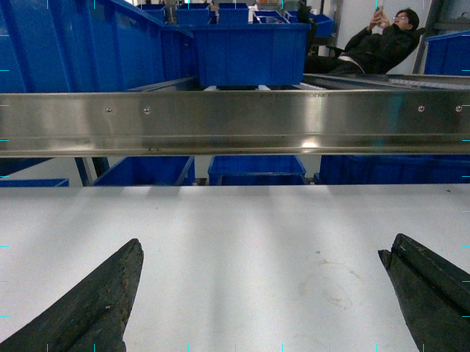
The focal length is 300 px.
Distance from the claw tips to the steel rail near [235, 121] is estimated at 14.5 in.
